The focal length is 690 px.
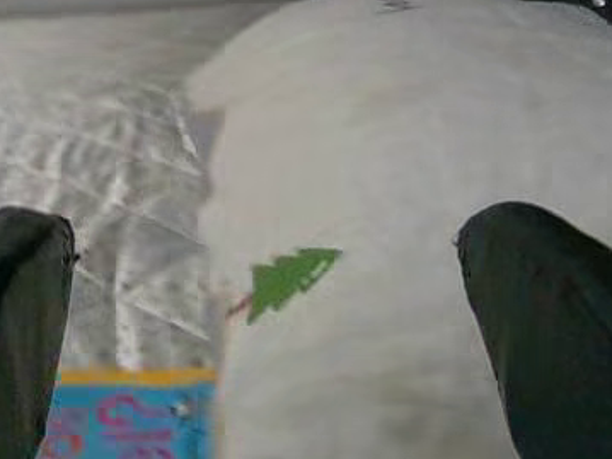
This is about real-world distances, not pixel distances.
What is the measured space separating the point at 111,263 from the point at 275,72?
0.193 metres

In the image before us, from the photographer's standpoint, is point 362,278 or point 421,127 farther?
point 421,127

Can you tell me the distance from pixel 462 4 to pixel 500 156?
0.659 feet

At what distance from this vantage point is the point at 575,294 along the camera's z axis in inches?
3.15

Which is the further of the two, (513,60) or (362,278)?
(513,60)

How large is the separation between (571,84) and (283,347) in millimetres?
189

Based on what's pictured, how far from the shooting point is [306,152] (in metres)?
0.371

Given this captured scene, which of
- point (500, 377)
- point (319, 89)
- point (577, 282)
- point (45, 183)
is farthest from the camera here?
point (45, 183)

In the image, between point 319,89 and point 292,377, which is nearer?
point 292,377

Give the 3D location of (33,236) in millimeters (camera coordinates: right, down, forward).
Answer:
(-34, 1, 83)

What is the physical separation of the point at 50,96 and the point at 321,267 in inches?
27.76

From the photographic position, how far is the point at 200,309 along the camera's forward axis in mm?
481

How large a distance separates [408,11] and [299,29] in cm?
9.1

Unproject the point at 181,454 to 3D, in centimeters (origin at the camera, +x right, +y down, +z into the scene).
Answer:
(-6.5, 11.7, 36.3)

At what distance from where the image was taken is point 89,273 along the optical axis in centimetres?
51.1

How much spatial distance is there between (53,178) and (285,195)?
0.390 m

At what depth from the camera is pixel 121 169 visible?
67.8cm

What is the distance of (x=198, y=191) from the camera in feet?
2.092

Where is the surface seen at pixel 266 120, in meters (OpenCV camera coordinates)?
(-0.025, -0.068, 0.430)

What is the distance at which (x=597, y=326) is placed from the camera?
76 mm

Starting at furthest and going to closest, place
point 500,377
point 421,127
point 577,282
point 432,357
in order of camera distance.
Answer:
1. point 421,127
2. point 432,357
3. point 500,377
4. point 577,282

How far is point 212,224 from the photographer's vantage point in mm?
411

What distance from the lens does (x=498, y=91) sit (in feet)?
1.143
